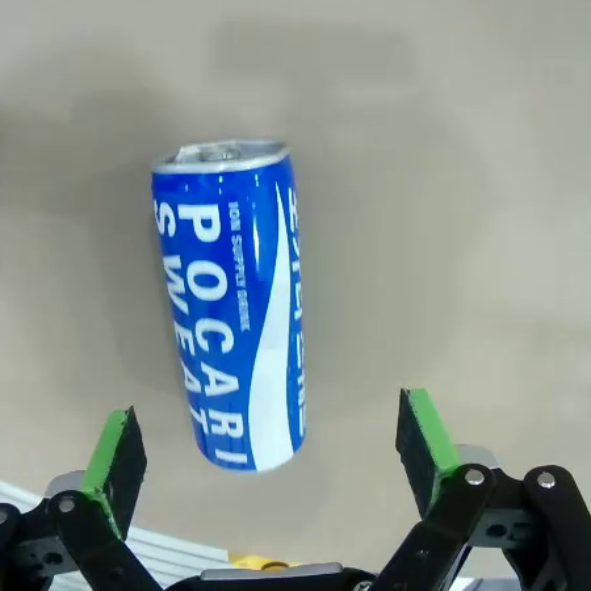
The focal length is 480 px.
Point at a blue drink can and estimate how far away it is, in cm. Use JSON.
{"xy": [226, 197], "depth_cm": 14.5}
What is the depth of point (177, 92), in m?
0.18
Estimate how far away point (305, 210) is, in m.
0.20
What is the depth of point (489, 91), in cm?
17.7
